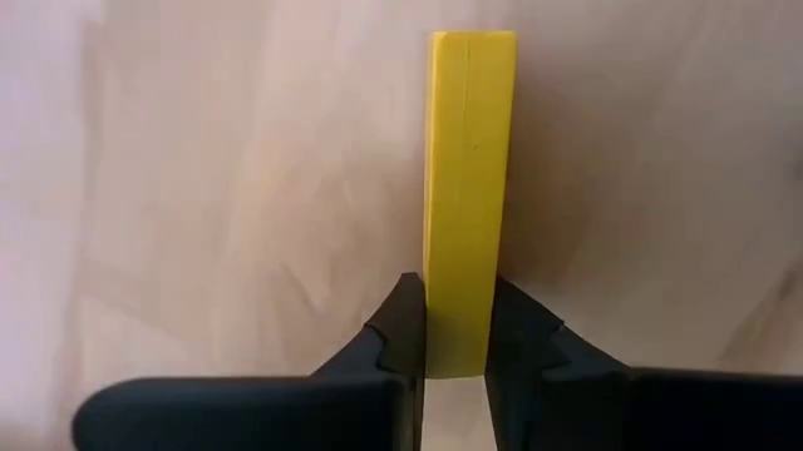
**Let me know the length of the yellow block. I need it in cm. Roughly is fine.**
7

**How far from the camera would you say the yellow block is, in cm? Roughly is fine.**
7

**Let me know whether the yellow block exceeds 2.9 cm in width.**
No.

